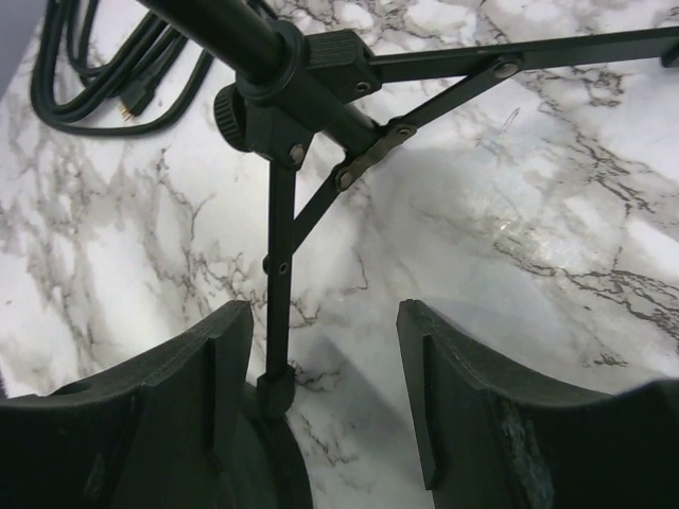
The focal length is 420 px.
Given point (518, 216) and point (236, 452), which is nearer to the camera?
point (518, 216)

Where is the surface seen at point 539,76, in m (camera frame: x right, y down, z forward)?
(0.068, -0.062, 0.142)

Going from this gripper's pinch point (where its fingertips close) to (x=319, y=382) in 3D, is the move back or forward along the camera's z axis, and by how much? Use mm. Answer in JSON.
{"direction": "forward", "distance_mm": 20}

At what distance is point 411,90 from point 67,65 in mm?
293

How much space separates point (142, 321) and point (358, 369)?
0.137 m

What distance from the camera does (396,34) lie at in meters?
0.174

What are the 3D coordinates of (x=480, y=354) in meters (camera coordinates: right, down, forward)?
(0.031, 0.022, 0.092)

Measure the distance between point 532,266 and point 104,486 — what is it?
12.6 centimetres

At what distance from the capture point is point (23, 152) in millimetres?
341

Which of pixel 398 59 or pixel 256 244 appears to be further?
pixel 256 244

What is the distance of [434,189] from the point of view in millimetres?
156

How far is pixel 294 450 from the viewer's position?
16.7cm

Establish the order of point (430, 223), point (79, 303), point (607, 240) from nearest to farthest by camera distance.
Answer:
point (607, 240), point (430, 223), point (79, 303)

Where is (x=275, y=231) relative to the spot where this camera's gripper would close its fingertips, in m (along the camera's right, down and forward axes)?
(-0.014, -0.027, -0.021)

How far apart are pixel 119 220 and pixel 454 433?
0.245m

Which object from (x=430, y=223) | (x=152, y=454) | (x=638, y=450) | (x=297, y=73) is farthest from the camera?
(x=430, y=223)

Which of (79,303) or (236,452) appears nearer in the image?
(236,452)

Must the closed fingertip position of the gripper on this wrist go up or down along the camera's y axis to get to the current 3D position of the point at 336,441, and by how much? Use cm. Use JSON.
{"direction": "down", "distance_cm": 5.2}

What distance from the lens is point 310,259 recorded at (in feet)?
0.590

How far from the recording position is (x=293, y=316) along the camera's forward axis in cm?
18.0

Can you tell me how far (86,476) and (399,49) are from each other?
0.573 ft

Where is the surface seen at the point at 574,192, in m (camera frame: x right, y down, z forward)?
(0.074, -0.021, 0.132)

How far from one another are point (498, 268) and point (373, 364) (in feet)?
0.189

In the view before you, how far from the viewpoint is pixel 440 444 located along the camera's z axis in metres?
0.092

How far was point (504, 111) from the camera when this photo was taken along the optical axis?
14.7 cm

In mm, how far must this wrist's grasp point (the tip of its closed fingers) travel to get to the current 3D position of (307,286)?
32

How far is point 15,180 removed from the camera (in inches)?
13.46
